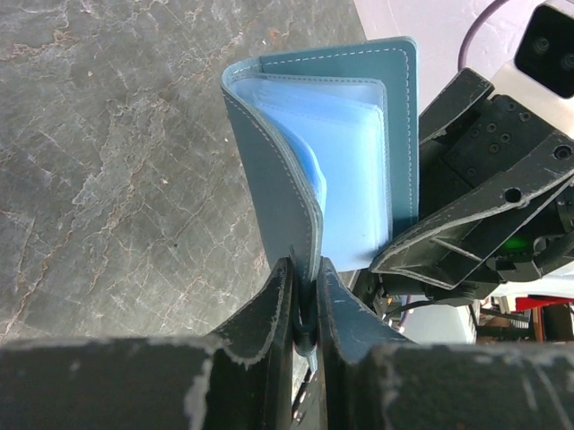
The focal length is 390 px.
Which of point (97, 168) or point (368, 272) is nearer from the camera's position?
point (97, 168)

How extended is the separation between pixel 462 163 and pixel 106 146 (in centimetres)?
21.0

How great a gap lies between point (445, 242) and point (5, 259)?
21.1cm

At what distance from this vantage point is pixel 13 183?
0.192 metres

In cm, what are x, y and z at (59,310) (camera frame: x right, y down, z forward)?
(-11.5, 4.8, 20.2)

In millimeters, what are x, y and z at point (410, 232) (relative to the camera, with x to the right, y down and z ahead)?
(57, 8, 177)

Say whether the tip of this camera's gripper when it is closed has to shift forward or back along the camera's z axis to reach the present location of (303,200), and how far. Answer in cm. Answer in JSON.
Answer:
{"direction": "back", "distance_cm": 2.4}

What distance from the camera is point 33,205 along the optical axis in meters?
0.198

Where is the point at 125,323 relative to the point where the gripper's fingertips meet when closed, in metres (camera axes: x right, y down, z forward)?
(-0.100, 0.044, 0.079)

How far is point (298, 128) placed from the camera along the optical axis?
14.0 cm

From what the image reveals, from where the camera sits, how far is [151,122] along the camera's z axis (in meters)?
0.259

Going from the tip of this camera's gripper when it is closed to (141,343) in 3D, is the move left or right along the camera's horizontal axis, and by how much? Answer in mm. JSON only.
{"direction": "left", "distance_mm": 20}

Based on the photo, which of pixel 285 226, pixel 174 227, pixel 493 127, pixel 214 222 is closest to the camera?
pixel 285 226

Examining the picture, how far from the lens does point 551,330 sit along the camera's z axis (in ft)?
9.520

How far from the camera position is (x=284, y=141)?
0.437 ft

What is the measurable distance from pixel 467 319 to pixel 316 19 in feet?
2.572

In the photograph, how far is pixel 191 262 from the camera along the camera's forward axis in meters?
0.273

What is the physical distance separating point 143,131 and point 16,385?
0.242 metres

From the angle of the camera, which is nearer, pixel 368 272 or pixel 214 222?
pixel 214 222

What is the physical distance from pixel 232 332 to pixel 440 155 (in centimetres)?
19.3

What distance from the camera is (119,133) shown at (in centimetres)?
24.1

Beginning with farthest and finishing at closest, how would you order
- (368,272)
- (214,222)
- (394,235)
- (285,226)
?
(368,272) > (214,222) > (394,235) > (285,226)

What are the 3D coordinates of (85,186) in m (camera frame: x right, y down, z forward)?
(-0.111, -0.016, 0.220)

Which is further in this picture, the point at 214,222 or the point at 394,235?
the point at 214,222

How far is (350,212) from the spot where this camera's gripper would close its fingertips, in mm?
31

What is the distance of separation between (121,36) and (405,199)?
20.4cm

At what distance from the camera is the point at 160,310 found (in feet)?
0.817
